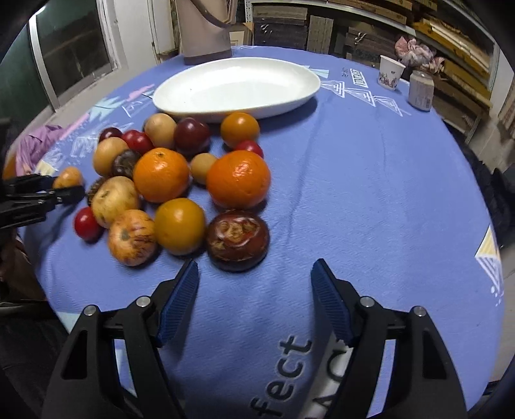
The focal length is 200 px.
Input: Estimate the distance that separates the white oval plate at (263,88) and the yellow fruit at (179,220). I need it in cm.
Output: Approximately 26.8 cm.
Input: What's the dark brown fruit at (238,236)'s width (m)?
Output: Approximately 0.039 m.
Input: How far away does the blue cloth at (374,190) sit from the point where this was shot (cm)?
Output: Approximately 16.1 cm.
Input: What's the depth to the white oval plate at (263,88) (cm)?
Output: Approximately 27.5 cm.
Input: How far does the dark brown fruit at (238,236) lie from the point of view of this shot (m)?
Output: Approximately 0.119 m.
